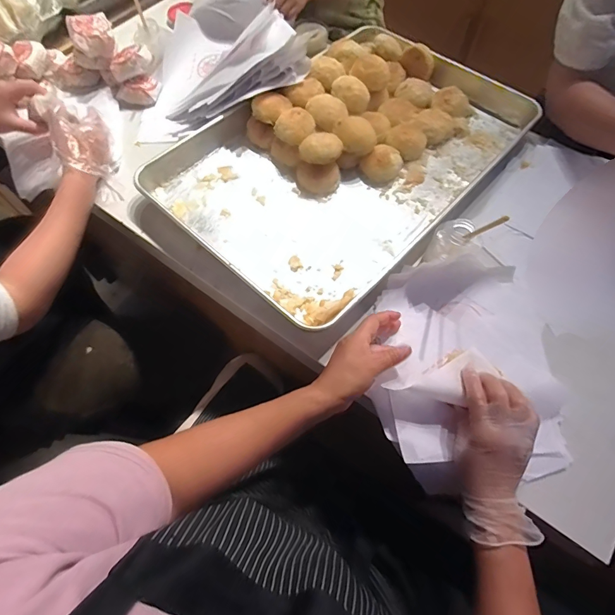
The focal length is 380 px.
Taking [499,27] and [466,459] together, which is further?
[499,27]

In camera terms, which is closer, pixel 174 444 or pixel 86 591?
pixel 86 591

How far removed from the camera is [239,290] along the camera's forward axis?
52.4 centimetres

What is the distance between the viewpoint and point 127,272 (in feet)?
4.252

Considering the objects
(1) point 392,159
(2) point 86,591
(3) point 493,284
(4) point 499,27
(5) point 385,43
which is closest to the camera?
(2) point 86,591

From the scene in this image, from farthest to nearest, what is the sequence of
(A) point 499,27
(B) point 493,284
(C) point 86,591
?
1. (A) point 499,27
2. (B) point 493,284
3. (C) point 86,591

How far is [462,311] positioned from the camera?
52.8 cm

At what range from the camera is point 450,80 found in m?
0.729

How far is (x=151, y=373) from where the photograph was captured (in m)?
0.753

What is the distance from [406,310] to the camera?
20.80 inches

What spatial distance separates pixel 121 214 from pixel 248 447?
0.435 metres

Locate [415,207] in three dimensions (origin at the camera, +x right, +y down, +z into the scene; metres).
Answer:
(0.173, -0.160, 0.611)

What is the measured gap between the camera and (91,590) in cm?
20.7

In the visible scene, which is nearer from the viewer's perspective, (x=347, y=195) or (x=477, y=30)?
(x=347, y=195)

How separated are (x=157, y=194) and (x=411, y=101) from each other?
486 mm

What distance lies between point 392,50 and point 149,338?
28.98 inches

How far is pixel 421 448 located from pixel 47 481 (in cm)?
36.9

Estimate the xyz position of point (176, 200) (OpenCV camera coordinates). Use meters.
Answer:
(-0.211, -0.173, 0.610)

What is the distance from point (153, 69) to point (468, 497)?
2.816 feet

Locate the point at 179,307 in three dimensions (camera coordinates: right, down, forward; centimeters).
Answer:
(-26.8, 0.1, 78.6)

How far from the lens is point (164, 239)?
59.2cm

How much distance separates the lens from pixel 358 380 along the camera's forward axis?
0.421m

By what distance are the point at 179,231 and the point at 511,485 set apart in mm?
551
